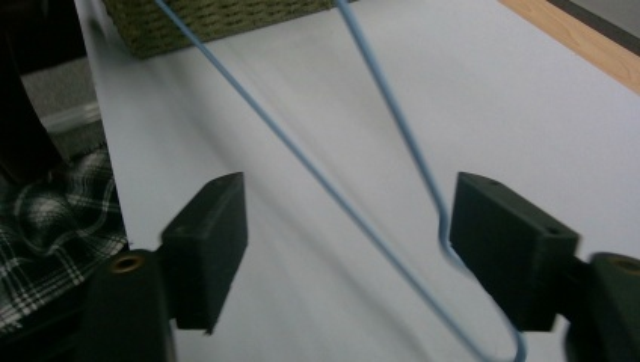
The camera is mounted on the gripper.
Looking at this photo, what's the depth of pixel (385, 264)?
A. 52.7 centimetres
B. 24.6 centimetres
B. 24.6 centimetres
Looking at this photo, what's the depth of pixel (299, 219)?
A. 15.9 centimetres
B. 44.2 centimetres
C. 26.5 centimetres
C. 26.5 centimetres
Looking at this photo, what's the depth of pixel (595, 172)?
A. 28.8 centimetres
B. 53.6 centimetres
A. 28.8 centimetres
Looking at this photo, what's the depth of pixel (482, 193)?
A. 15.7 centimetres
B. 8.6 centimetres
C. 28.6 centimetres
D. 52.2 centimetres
B. 8.6 centimetres
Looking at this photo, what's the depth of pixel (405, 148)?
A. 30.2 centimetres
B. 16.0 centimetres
A. 30.2 centimetres
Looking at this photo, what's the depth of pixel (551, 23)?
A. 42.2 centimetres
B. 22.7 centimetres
A. 42.2 centimetres
